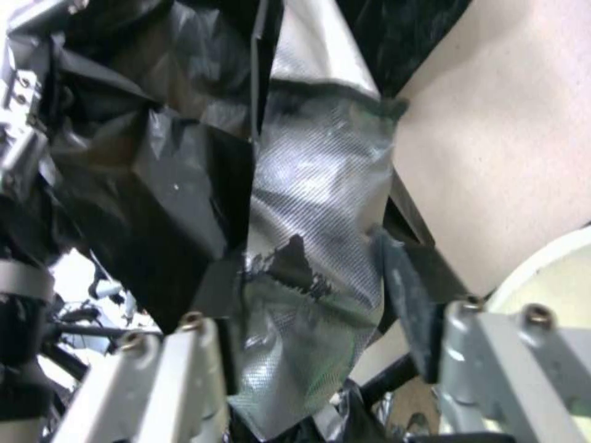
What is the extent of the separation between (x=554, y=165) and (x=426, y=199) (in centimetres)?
18.8

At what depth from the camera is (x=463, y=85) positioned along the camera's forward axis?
16.64 inches

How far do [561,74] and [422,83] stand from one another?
17.9cm

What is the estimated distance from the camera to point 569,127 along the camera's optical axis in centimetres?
42.7

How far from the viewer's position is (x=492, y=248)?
0.542 metres

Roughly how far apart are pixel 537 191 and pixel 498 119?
12.7 cm

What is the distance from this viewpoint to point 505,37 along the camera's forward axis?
15.27 inches

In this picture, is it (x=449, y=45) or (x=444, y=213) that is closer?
(x=449, y=45)

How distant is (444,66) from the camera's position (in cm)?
41.4

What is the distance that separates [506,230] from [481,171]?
110 mm

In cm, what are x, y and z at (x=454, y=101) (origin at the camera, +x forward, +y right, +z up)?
(43.5, 23.6, 13.5)

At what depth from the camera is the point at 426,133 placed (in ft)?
1.516

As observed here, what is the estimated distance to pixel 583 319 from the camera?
27.8 cm

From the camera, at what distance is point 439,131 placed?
18.04 inches

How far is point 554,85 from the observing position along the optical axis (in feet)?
1.327

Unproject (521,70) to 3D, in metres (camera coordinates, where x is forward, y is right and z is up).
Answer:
(0.403, 0.310, 0.158)

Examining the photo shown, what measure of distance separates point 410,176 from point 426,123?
0.233 feet

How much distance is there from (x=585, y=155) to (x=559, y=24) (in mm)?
165

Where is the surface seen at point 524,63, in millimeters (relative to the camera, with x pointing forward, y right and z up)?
(398, 311, 163)
